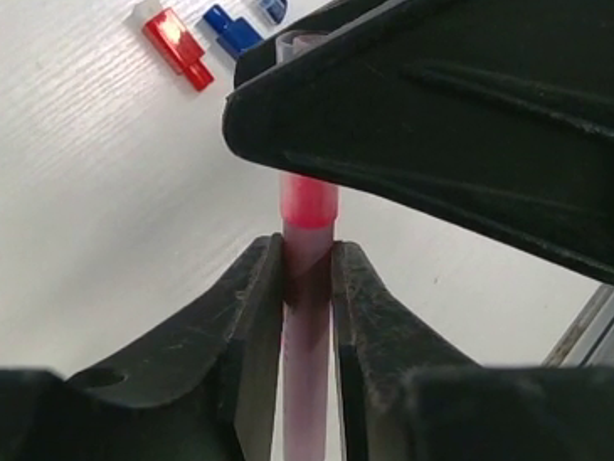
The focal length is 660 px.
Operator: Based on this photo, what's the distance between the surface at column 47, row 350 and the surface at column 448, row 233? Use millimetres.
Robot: 186
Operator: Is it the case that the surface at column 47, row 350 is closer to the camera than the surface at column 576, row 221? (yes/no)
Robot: no
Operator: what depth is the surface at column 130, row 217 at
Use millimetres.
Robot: 260
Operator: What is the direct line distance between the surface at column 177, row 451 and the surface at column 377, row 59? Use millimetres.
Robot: 76
